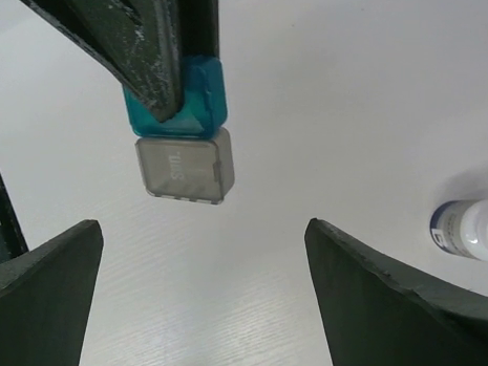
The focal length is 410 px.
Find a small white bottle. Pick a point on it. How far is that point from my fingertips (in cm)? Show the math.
Where the fingertips would meet: pixel (202, 228), depth ≈ 14.9 cm
Small white bottle: pixel (487, 231), depth ≈ 29.9 cm
Forward = object depth - fingertip depth = 29.9 - 14.9 = 15.0 cm
Right of the fingertips ≈ 20.8 cm
Down from the fingertips ≈ 1.9 cm
Straight-line distance = √(forward² + right² + down²) = √(15.0² + 20.8² + 1.9²) = 25.7 cm
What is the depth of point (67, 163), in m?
0.42
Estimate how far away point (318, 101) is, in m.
0.40
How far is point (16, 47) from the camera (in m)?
0.44
